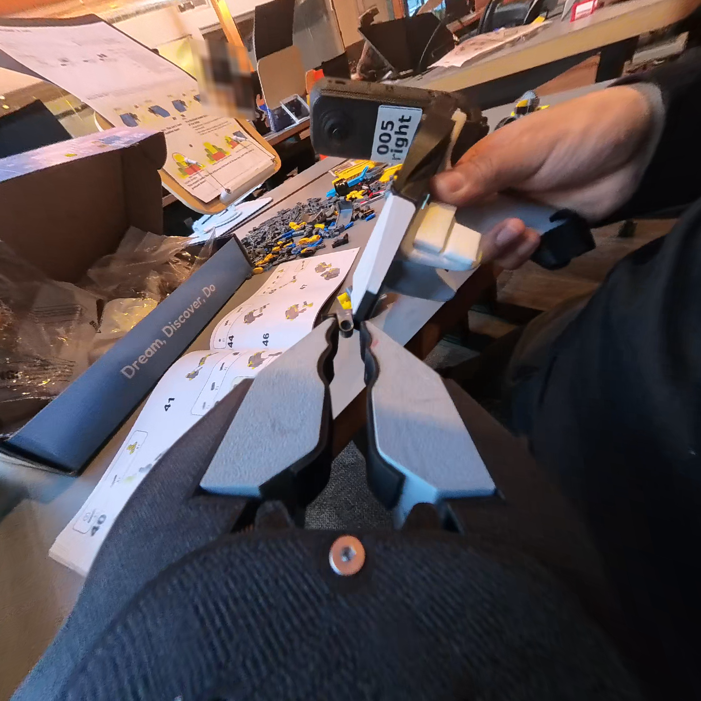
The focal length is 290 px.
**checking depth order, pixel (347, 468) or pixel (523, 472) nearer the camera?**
Pixel (523, 472)

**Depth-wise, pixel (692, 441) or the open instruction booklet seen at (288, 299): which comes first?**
Pixel (692, 441)

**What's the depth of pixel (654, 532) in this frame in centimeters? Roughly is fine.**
11 cm

